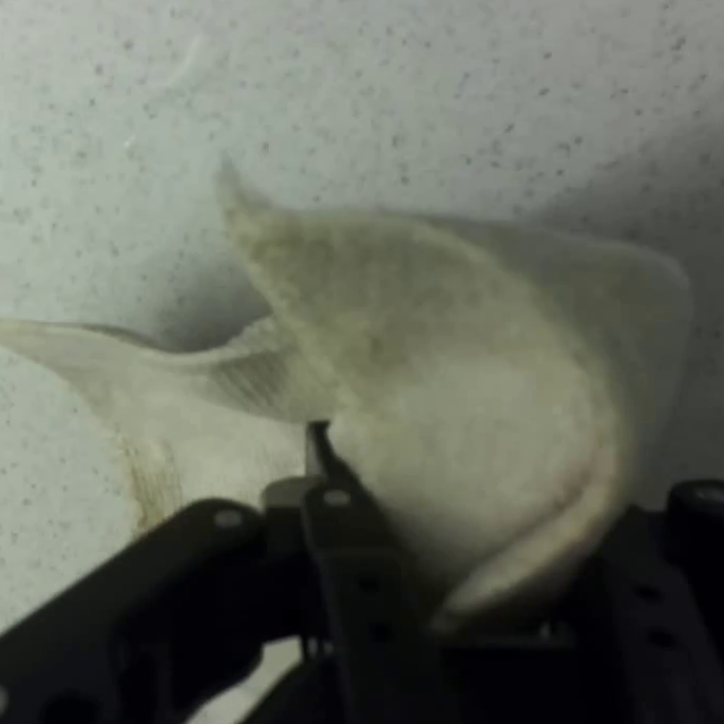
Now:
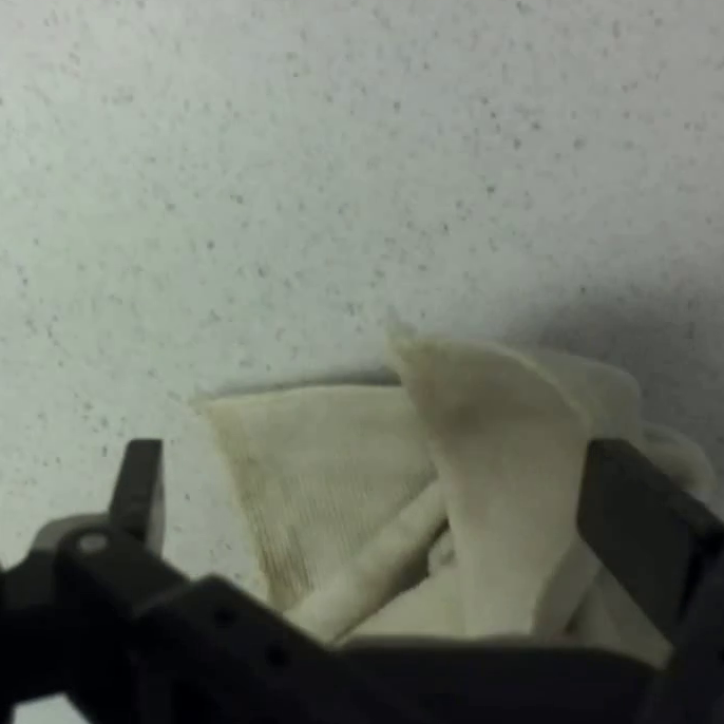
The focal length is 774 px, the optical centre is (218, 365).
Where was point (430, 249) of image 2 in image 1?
[83, 126]
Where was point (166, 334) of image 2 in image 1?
out of view
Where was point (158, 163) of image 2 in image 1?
out of view
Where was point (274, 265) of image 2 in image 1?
out of view
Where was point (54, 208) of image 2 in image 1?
out of view
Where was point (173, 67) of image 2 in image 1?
out of view
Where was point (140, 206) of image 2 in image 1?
out of view
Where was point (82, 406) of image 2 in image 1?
out of view
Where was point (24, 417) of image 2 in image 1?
out of view
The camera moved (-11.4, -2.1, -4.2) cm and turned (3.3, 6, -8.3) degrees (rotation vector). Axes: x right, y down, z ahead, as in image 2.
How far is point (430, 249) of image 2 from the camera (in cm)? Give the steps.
In image 1: (83, 126)
Lens distortion: small
Corrected for the turn = (83, 126) rotated by (-3.3, -6, 8.3) degrees = (34, 147)
Shift in x = 34 - 430 = -396 px
Pixels from centre = 34 - 218 = -184 px
Depth = (focal length * move right - pixels from centre * move ahead) / shift = (774 * (-11.4) - (-184) * (-4.2)) / (-396) = (-8823.6 - 772.8) / (-396) = -9596.4 / (-396) = 24.2 cm
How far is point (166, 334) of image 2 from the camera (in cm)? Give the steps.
In image 1: out of view, so can't triangulate
Depth by eye: about 26.1 cm
